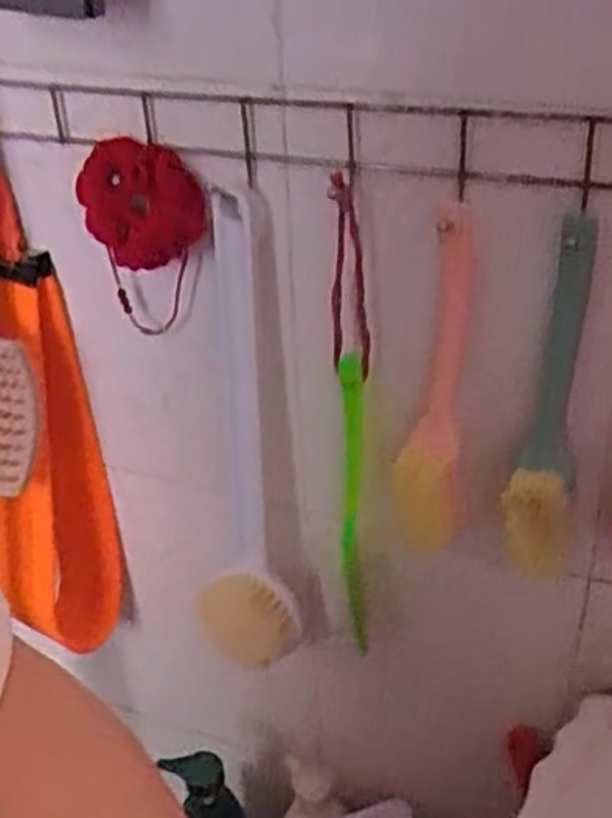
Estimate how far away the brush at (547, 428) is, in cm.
51.8
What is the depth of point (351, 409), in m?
0.584
